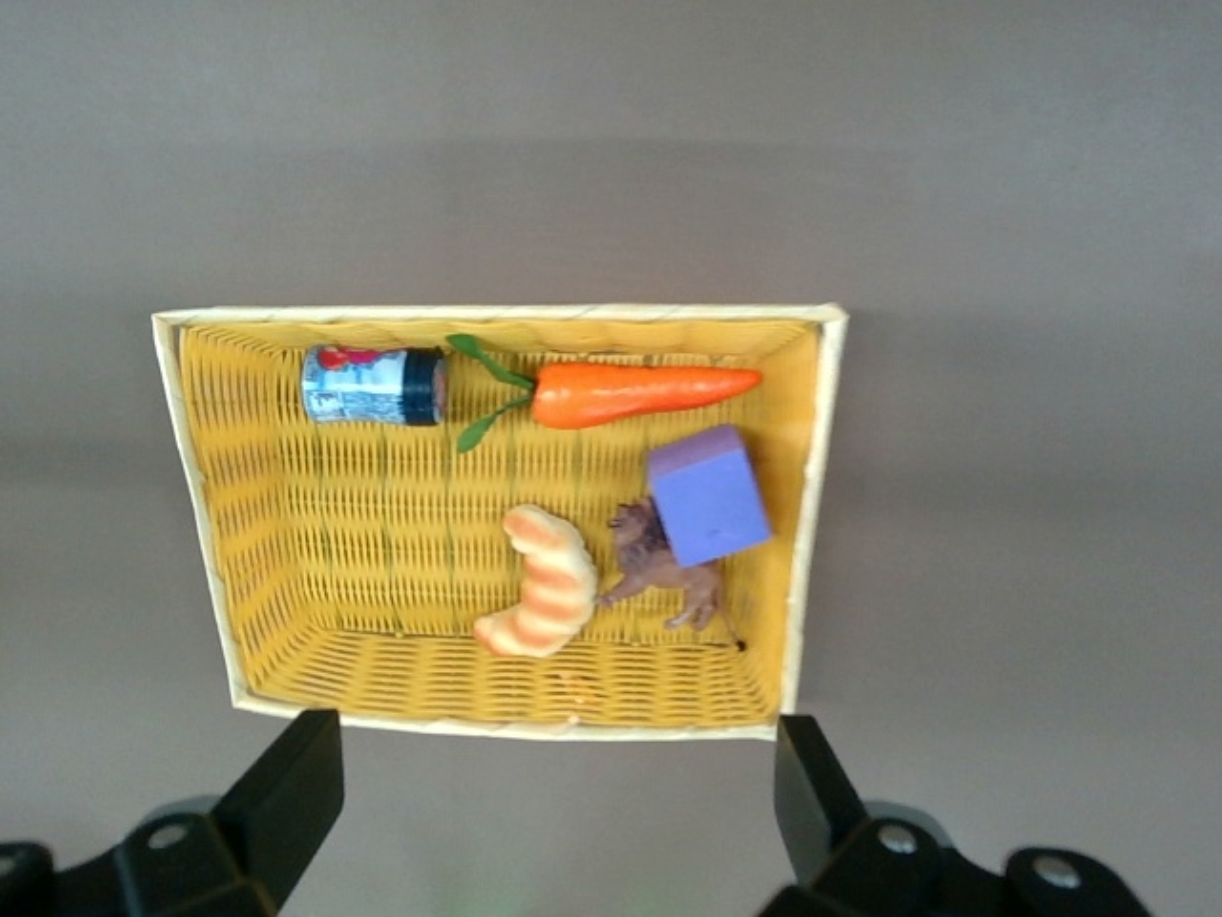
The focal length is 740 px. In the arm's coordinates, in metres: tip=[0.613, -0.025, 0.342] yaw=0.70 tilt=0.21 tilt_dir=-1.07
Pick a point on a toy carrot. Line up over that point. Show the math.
Toy carrot: at (575, 396)
Going straight down, the gripper lands at: (613, 399)
Error right in the picture: about -0.023 m
Error up in the picture: about 0.002 m
Picture right, in the arm's axes = (cos(yaw), sin(yaw)) = (cos(0.70), sin(0.70)) = (0.765, 0.644)
Picture up, in the arm's axes = (-sin(yaw), cos(yaw)) = (-0.644, 0.765)
Move = error right * picture right + error up * picture up = -0.023 * (0.765, 0.644) + 0.002 * (-0.644, 0.765) = (-0.019, -0.013) m
Goal = tip + move = (0.613, -0.025) + (-0.019, -0.013) = (0.594, -0.038) m
Length of the move = sqrt((-0.019)^2 + (-0.013)^2) = 0.023 m
Lined up already (within 0.02 m)? 0.023 >= 0.02, so no
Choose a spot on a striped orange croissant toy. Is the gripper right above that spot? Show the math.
Striped orange croissant toy: at (554, 610)
Going straight down, the gripper lands at: (613, 399)
Error right in the picture: about -0.041 m
Error up in the picture: about -0.145 m
Picture right, in the arm's axes = (cos(yaw), sin(yaw)) = (cos(0.70), sin(0.70)) = (0.765, 0.644)
Picture up, in the arm's axes = (-sin(yaw), cos(yaw)) = (-0.644, 0.765)
Move = error right * picture right + error up * picture up = -0.041 * (0.765, 0.644) + (-0.145) * (-0.644, 0.765) = (0.062, -0.137) m
Goal = tip + move = (0.613, -0.025) + (0.062, -0.137) = (0.675, -0.162) m
Length of the move = sqrt(0.062^2 + (-0.137)^2) = 0.150 m
Lined up (within 0.02 m)? 0.150 >= 0.02, so no
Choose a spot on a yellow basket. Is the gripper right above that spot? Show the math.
Yellow basket: at (354, 543)
Going straight down, the gripper lands at: (613, 399)
Error right in the picture: about -0.190 m
Error up in the picture: about -0.113 m
Picture right, in the arm's axes = (cos(yaw), sin(yaw)) = (cos(0.70), sin(0.70)) = (0.765, 0.644)
Picture up, in the arm's axes = (-sin(yaw), cos(yaw)) = (-0.644, 0.765)
Move = error right * picture right + error up * picture up = -0.190 * (0.765, 0.644) + (-0.113) * (-0.644, 0.765) = (-0.073, -0.209) m
Goal = tip + move = (0.613, -0.025) + (-0.073, -0.209) = (0.540, -0.234) m
Length of the move = sqrt((-0.073)^2 + (-0.209)^2) = 0.221 m
Lined up (within 0.02 m)? 0.221 >= 0.02, so no
